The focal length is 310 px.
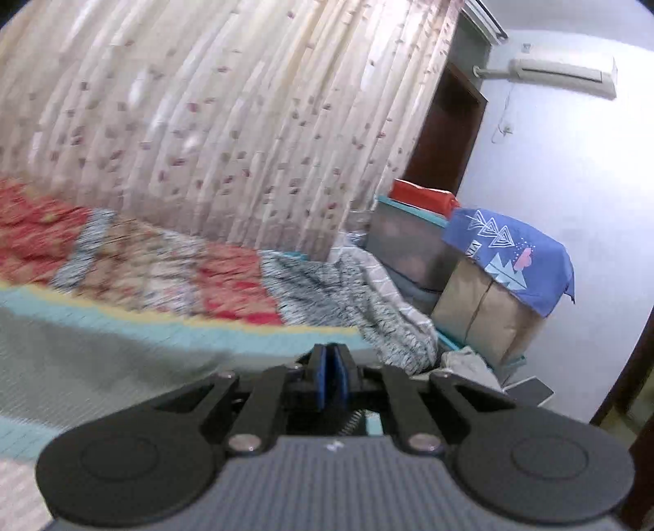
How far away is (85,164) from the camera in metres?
0.782

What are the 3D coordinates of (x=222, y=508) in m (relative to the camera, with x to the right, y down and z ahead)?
(-0.019, 0.039, 0.039)

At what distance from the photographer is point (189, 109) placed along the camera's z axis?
92.7 cm

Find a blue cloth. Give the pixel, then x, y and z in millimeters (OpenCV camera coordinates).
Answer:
(506, 254), at (548, -84, 864)

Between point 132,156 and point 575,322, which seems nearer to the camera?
point 132,156

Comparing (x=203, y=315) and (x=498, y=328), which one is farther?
(x=498, y=328)

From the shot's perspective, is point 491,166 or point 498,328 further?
point 491,166

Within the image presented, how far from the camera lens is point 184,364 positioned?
1.911ft

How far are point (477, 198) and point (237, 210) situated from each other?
138.9 centimetres

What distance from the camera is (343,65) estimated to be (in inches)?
44.23

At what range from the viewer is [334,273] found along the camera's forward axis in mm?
1285

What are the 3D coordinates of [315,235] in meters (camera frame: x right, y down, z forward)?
(-0.093, -0.221, 1.481)

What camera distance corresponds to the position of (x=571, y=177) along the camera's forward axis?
1217mm

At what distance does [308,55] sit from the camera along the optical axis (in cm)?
104.0

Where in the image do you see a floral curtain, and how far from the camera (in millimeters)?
[213, 114], 988 millimeters

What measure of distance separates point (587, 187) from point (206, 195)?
1.871 meters

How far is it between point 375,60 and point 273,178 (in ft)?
2.511

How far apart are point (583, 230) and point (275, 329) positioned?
154.7 cm

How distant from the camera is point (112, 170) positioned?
2.813 ft
